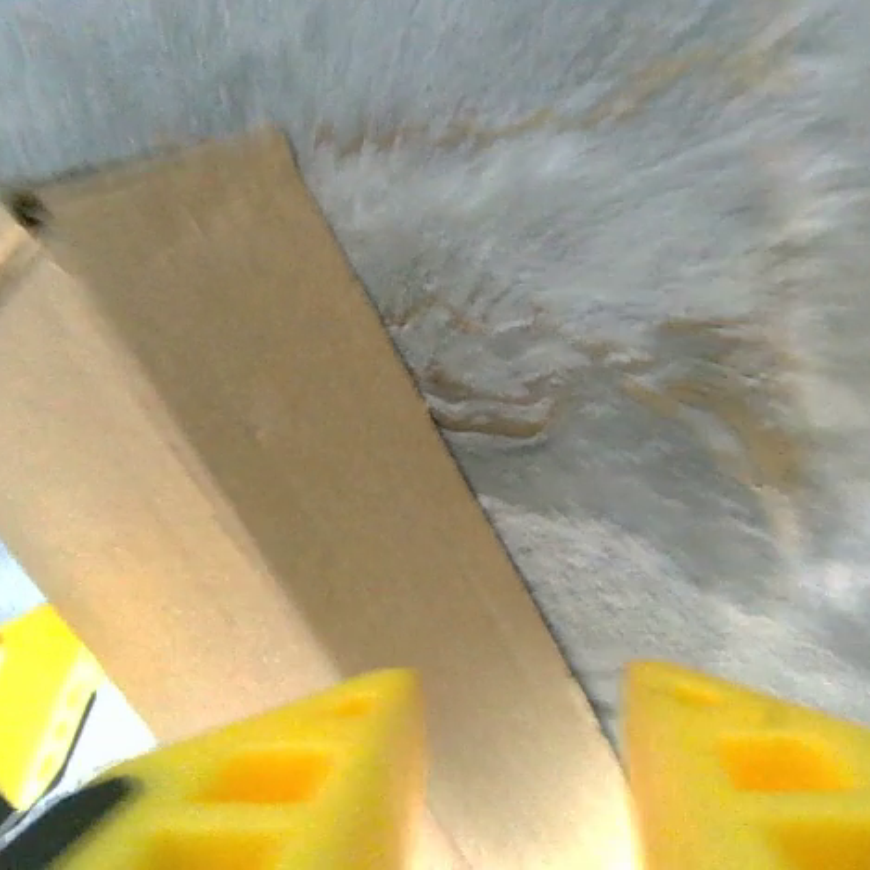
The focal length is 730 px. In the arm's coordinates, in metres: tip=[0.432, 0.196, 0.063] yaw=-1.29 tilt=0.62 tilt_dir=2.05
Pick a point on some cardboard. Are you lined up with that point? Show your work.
Cardboard: pixel (171, 401)
Spot straight below the gripper: (660, 526)
Gap right in the picture ≈ -0.061 m
Gap up in the picture ≈ 0.027 m
Picture right, in the arm's axes = (cos(yaw), sin(yaw)) = (cos(-1.29), sin(-1.29)) = (0.277, -0.961)
Picture up, in the arm's axes = (-sin(yaw), cos(yaw)) = (0.961, 0.277)
Move = gap right * picture right + gap up * picture up = -0.061 * (0.277, -0.961) + 0.027 * (0.961, 0.277) = (0.009, 0.066) m
New position = tip + move = (0.432, 0.196) + (0.009, 0.066) = (0.441, 0.262) m
Length of the move = sqrt(0.009^2 + 0.066^2) = 0.067 m
Lined up (within 0.02 m)? 0.067 >= 0.02, so no
